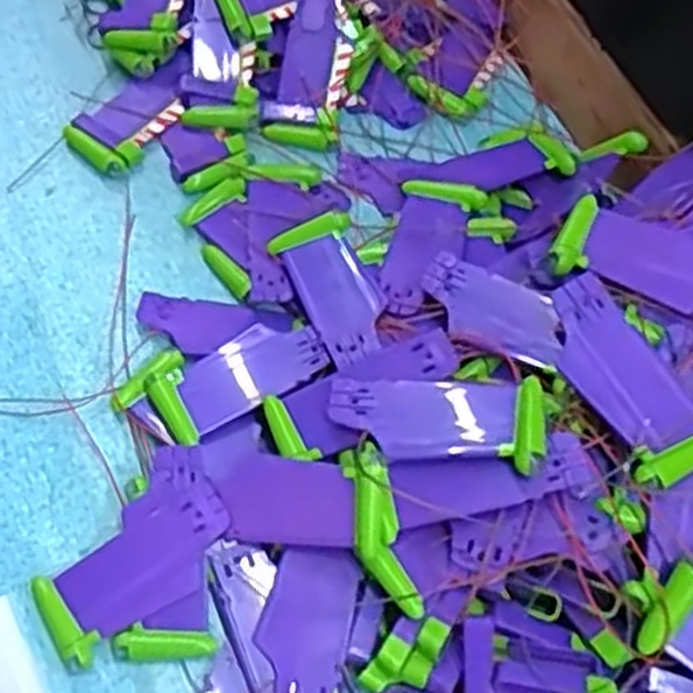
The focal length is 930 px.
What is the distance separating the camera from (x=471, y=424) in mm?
400

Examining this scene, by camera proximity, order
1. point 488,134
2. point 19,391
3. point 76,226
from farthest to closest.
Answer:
1. point 488,134
2. point 76,226
3. point 19,391

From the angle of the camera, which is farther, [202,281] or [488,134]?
[488,134]

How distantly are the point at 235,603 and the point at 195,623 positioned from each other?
0.063 feet

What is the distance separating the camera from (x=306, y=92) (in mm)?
526

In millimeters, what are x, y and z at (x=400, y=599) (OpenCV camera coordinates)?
(19, 101, 388)

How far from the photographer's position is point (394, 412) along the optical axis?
0.415 m

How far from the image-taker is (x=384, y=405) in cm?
41.7

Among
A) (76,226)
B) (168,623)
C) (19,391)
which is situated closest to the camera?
(168,623)

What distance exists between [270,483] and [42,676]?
126mm

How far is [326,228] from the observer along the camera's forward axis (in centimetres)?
47.8

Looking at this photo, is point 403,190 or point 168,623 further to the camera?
point 403,190

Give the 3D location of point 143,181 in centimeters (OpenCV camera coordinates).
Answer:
(-11.4, -9.3, 50.4)

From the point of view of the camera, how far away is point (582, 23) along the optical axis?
52.5cm

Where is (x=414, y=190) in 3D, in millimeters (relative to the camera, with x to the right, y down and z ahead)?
(33, -84, 501)

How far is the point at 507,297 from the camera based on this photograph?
1.464 feet

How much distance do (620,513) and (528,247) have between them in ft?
0.453

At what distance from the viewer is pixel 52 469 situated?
427mm

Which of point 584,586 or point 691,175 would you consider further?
point 691,175

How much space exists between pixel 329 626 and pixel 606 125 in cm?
31.0

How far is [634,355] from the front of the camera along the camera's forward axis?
41.4cm

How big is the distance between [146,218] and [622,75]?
0.264m

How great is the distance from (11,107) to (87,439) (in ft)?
0.700
